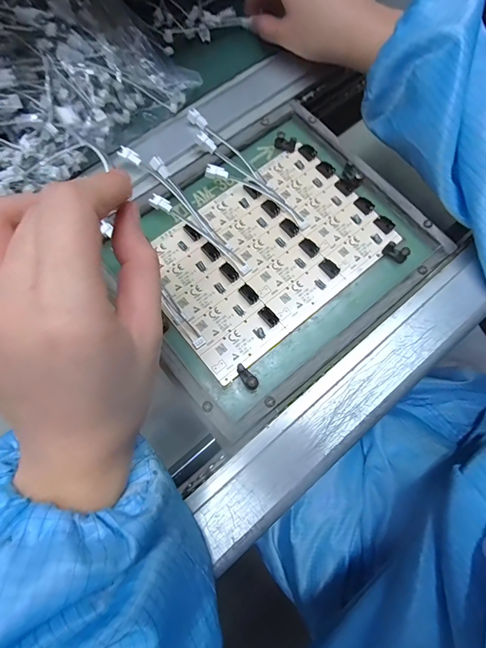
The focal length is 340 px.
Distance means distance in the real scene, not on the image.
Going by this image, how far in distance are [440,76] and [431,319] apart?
0.573ft

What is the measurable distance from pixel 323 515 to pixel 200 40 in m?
0.525

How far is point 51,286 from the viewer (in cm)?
11.1

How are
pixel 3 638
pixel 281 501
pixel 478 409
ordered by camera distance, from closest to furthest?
1. pixel 3 638
2. pixel 281 501
3. pixel 478 409

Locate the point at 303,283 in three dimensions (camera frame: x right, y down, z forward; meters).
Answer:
(0.050, -0.033, 0.278)

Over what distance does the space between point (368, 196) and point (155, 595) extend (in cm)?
31.8

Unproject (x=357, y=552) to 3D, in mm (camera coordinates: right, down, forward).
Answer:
(128, 253, 379)

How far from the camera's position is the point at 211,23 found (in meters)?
0.341

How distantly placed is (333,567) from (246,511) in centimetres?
24.2

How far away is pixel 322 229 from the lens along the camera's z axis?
0.291 m

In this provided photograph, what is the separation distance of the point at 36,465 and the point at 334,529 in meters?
0.354

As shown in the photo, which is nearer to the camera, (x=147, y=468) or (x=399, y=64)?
(x=147, y=468)

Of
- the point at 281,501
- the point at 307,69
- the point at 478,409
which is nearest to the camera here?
the point at 281,501

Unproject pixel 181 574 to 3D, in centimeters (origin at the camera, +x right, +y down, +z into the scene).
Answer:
(-3.2, 13.0, 17.8)

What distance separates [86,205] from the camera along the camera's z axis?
0.117 metres

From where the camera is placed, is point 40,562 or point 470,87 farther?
point 470,87

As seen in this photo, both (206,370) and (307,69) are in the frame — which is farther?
(307,69)

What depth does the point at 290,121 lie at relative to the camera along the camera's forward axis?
31.7cm

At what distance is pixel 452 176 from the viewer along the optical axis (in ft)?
0.864

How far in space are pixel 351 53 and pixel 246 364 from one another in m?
0.278

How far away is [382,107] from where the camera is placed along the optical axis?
0.290 meters

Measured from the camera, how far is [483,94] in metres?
0.245

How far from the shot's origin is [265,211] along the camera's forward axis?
294mm
